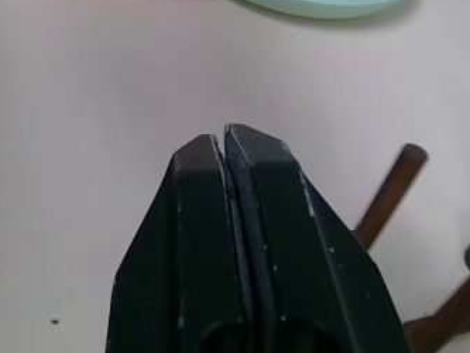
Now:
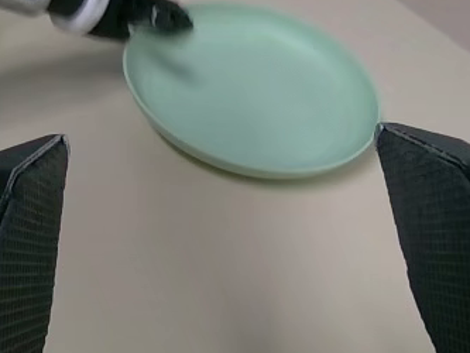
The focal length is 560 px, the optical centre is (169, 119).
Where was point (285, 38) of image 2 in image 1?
out of view
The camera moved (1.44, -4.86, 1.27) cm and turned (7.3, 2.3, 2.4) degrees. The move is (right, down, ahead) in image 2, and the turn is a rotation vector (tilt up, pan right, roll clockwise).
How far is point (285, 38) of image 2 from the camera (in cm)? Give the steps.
Match in image 1: out of view, so can't triangulate
Depth ≈ 50.7 cm
